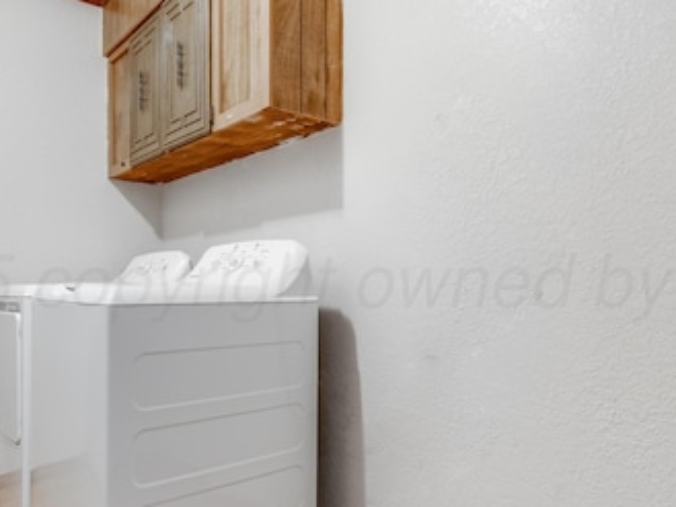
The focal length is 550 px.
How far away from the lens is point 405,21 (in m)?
1.67

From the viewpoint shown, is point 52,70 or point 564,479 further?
point 52,70

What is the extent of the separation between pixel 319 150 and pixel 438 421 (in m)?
1.00

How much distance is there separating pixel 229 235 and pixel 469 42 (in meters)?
1.35

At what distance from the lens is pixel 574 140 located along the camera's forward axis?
1.26 m

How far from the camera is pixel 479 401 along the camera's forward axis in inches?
55.9

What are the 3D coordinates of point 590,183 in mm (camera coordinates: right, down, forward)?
(545, -147, 1231)

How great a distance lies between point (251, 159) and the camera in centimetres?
232

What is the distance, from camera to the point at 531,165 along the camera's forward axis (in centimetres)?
134

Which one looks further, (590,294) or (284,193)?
(284,193)

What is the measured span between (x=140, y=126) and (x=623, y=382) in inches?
84.6

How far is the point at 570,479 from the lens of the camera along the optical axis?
1223 mm

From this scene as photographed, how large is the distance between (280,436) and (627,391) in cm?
90

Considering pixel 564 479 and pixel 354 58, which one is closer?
pixel 564 479

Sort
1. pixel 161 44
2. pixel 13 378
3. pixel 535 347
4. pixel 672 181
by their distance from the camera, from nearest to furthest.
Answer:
pixel 672 181 < pixel 535 347 < pixel 13 378 < pixel 161 44

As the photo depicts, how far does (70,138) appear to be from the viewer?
2.75m

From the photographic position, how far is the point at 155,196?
3.04 meters

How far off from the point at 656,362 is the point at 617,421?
0.49ft

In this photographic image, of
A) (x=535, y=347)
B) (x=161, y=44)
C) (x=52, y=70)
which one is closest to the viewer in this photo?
(x=535, y=347)

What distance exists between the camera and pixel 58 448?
4.70ft

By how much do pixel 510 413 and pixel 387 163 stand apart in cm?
80

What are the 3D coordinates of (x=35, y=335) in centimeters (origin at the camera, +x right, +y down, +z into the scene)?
(-91, 25, 162)

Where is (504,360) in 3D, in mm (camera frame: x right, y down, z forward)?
(410, 268, 1373)
